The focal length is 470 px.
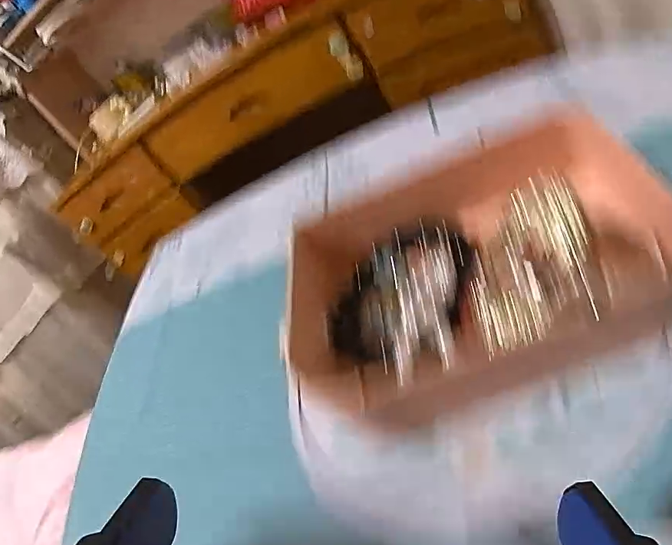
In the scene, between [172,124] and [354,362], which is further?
[172,124]

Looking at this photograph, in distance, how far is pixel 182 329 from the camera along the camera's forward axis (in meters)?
0.35

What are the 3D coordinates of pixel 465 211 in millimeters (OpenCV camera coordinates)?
(71, -36, 257)

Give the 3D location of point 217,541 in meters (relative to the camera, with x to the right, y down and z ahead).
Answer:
(-0.062, 0.132, 0.202)

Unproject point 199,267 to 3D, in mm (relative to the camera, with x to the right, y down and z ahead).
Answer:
(-120, -6, 405)

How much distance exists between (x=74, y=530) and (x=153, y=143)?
98.3 cm

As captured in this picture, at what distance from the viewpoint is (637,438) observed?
0.455 feet

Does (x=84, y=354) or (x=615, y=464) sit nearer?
(x=615, y=464)

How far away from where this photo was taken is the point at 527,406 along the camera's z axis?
0.573ft

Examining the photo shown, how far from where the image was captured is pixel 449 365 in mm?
167

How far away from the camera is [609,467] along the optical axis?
0.14 metres

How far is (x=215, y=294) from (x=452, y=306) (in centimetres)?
20.0

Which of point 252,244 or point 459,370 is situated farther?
point 252,244

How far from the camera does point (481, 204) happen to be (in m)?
0.25

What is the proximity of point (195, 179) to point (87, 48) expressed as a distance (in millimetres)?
864

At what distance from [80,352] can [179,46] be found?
109.1cm

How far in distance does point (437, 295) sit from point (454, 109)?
209 mm

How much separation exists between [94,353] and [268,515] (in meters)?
1.42

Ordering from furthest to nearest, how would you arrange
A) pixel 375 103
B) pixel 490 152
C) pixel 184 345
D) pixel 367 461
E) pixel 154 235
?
pixel 154 235
pixel 375 103
pixel 184 345
pixel 490 152
pixel 367 461

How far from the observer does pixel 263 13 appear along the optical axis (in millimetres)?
1058

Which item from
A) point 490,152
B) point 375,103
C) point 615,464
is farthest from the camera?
point 375,103

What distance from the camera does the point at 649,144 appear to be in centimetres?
23.3

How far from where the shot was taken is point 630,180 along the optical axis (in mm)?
180
